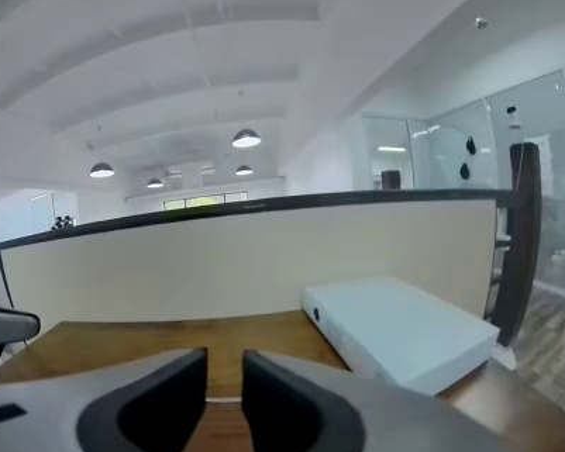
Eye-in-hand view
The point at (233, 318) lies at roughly 0.48 m from the camera.
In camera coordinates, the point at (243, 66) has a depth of 3.07 m.
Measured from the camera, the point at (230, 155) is 5.25 m away.
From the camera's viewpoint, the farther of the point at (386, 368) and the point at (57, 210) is the point at (57, 210).
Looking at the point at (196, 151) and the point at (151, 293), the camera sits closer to the point at (151, 293).
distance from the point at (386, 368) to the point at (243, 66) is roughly 4.06 m
